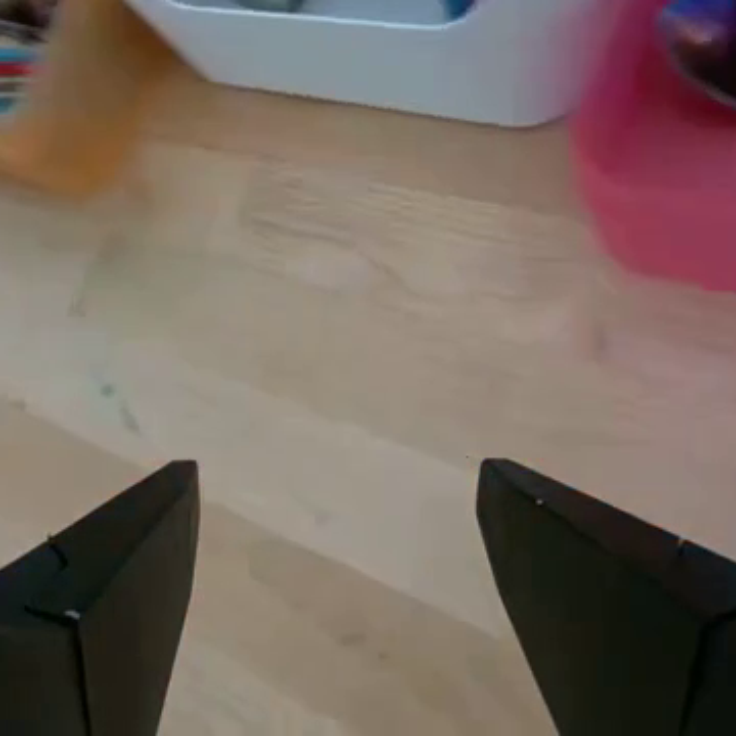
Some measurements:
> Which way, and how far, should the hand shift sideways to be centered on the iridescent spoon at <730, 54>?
12.9 centimeters right.
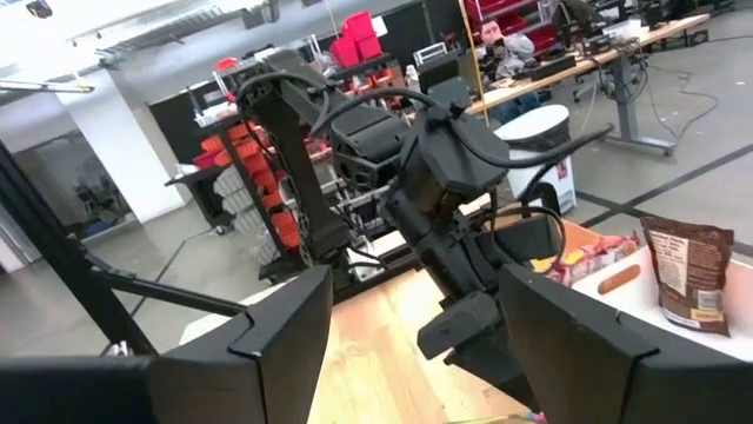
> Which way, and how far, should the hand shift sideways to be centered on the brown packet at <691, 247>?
28.7 centimeters right.
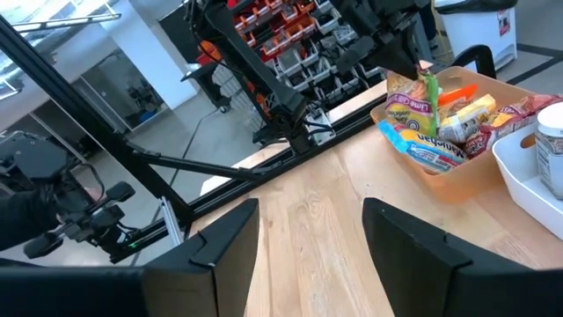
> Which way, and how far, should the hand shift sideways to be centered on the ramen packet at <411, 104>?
19.0 centimeters right.
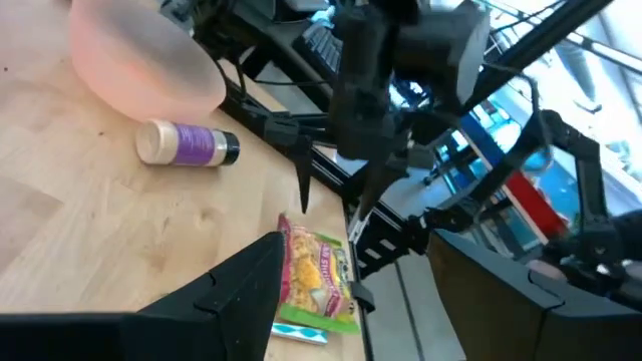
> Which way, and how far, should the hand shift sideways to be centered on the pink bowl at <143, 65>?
24.6 centimeters left.
